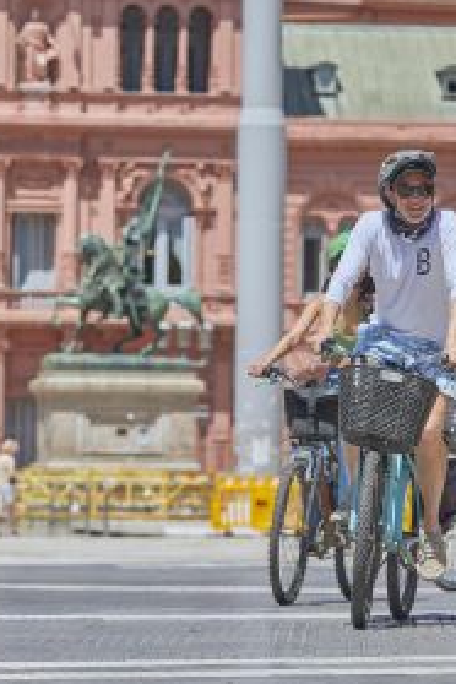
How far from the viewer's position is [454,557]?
646 inches

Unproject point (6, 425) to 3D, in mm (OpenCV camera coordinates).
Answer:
(-4831, 1813, 78655)

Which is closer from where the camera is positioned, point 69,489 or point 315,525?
point 315,525

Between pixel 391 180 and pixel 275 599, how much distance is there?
7.12ft

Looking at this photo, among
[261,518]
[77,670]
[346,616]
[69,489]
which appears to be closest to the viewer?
[77,670]

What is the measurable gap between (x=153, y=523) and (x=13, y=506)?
7.66 ft

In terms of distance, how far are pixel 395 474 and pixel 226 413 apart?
215ft

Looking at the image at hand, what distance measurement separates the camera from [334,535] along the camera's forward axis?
14.7 meters

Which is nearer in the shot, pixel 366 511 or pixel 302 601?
pixel 366 511

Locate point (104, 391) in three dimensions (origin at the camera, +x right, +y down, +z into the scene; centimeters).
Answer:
(-180, 71, 5260)

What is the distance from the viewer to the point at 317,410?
14.6 m

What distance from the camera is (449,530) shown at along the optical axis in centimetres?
1527

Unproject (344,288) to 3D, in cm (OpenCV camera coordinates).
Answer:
(46, -21, 1418)

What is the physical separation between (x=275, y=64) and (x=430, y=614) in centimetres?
2114

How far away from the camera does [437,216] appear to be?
14.2 m

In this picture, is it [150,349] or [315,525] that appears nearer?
[315,525]

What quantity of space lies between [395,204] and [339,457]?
111 cm

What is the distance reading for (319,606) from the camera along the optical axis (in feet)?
50.2

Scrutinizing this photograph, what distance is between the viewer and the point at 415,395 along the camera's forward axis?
44.3ft

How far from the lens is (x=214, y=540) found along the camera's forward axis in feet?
117

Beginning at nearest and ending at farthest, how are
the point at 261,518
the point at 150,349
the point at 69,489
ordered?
the point at 261,518
the point at 69,489
the point at 150,349

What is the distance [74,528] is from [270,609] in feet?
96.5

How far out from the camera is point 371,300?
15066 millimetres
